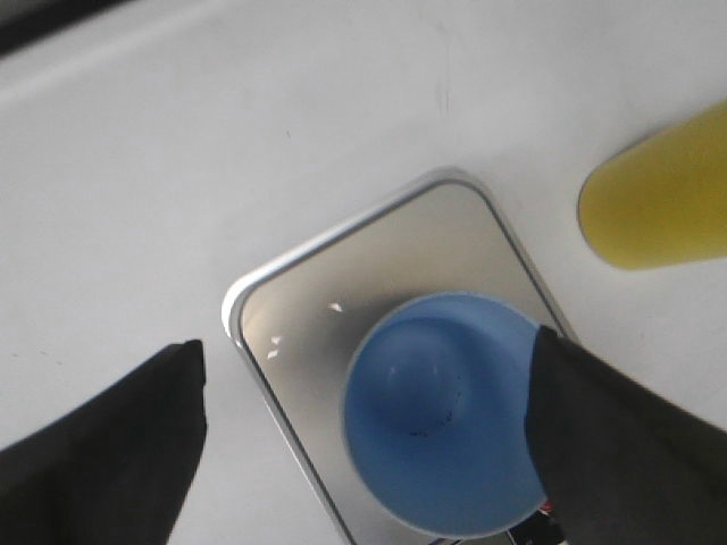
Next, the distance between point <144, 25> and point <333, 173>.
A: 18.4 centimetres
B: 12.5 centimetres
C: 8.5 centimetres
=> B
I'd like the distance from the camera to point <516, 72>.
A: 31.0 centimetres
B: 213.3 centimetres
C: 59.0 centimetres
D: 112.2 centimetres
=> A
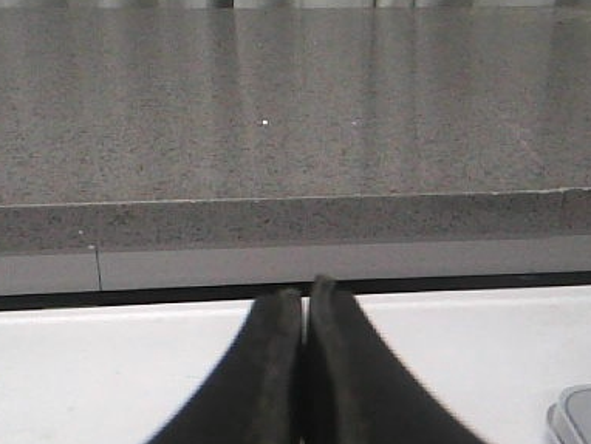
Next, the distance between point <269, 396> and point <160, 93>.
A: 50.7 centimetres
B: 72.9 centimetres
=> B
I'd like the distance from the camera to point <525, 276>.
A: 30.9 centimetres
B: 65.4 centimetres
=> B
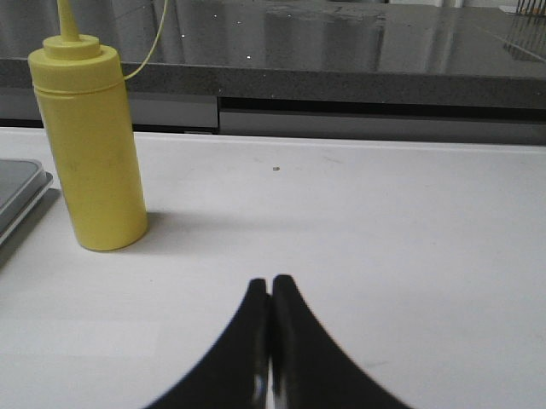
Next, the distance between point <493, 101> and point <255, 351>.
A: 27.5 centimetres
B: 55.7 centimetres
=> B
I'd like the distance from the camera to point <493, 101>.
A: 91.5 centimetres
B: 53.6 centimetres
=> B
